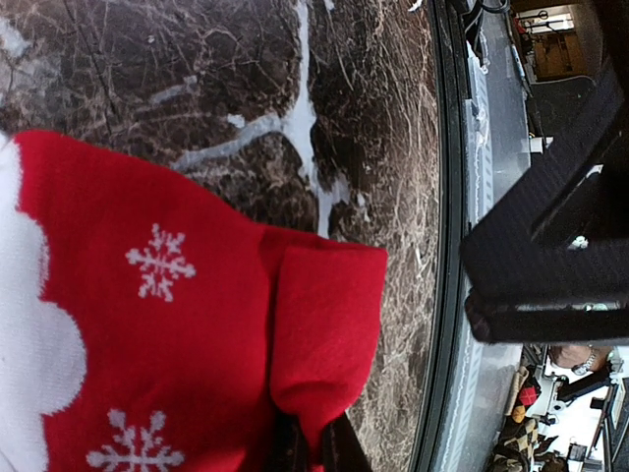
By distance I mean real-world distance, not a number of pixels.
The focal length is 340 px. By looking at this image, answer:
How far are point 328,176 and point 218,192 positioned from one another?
0.042 meters

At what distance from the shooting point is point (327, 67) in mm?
108

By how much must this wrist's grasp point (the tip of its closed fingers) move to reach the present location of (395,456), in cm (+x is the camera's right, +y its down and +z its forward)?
(4.9, 7.2, 6.9)

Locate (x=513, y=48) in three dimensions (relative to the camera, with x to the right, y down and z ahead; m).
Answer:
(0.389, -0.354, 0.481)

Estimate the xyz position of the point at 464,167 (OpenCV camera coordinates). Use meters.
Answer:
(0.112, -0.049, 0.218)

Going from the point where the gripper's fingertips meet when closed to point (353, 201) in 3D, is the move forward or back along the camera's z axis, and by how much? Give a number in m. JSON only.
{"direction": "forward", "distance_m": 0.027}

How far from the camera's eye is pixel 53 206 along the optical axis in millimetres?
47

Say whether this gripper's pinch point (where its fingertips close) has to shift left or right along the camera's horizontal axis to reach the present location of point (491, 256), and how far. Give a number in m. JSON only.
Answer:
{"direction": "right", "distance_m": 0.035}

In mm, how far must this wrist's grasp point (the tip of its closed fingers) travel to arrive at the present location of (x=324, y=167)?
78

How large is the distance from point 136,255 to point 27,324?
0.083ft

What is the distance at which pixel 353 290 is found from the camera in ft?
0.286

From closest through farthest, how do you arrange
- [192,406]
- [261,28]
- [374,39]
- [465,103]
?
[192,406], [261,28], [374,39], [465,103]

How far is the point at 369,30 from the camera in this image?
0.421ft

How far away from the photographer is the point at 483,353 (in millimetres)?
270

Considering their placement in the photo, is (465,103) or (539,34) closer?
(465,103)

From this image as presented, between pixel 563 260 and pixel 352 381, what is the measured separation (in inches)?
2.35

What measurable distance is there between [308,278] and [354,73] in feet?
0.275

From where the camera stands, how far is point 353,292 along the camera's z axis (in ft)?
0.285

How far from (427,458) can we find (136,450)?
0.742 ft

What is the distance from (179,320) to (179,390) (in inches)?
0.62

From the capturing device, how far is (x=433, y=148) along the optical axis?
0.175 m

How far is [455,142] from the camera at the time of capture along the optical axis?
0.665 ft

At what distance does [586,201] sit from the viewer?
8.5 centimetres

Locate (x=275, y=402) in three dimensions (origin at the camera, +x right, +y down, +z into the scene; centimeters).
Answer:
(-0.8, 4.2, 7.8)

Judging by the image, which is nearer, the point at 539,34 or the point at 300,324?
the point at 300,324

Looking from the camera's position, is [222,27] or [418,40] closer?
[222,27]

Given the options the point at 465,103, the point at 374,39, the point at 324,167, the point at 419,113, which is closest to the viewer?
the point at 324,167
